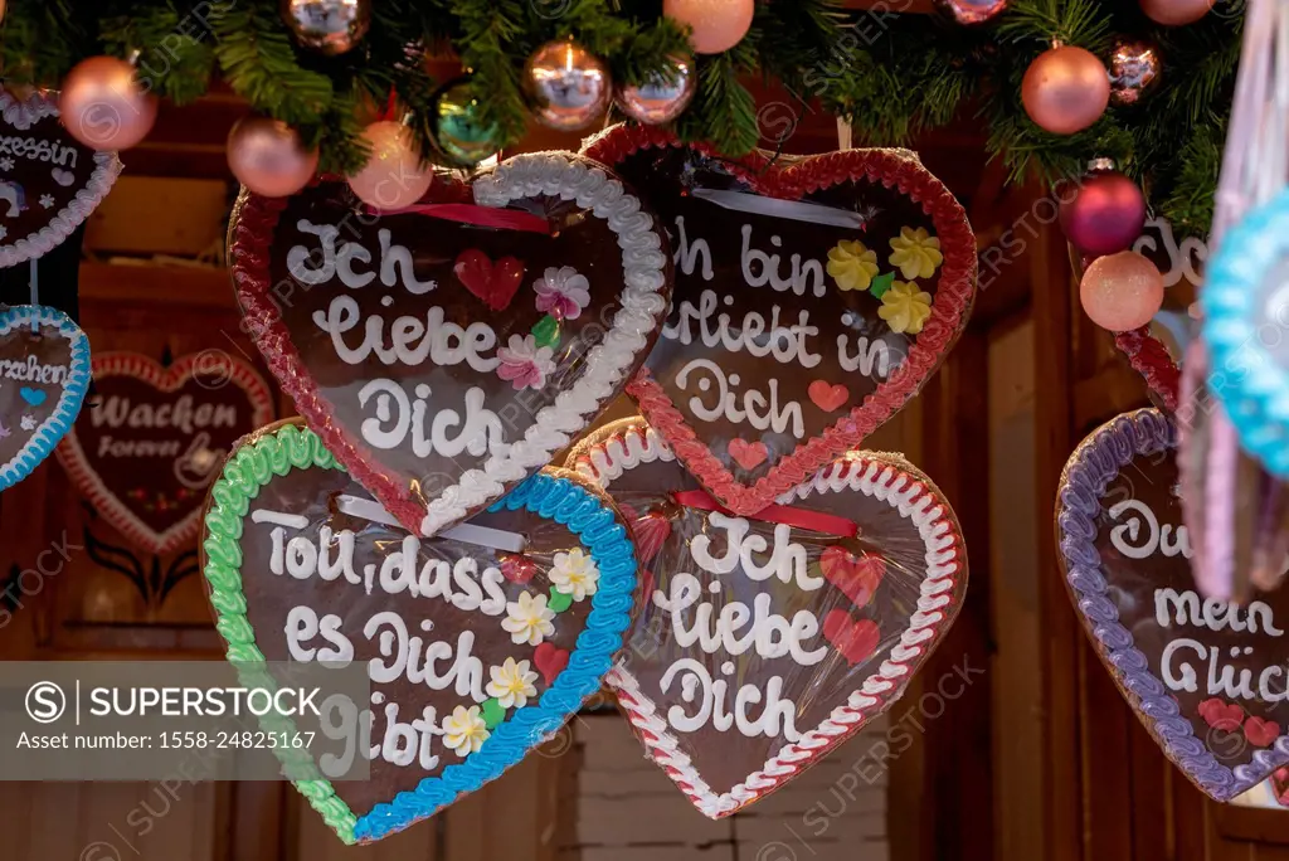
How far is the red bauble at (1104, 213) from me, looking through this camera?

About 1028 millimetres.

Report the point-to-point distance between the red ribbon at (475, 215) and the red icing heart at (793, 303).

About 202 millimetres.

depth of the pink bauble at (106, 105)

About 934 millimetres.

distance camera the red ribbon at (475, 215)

About 1087 millimetres.

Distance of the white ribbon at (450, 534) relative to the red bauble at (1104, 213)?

About 412 millimetres.

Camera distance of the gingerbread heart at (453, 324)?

About 1091 millimetres.

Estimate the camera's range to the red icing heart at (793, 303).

About 1152 millimetres.

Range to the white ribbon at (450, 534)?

About 1118 millimetres.

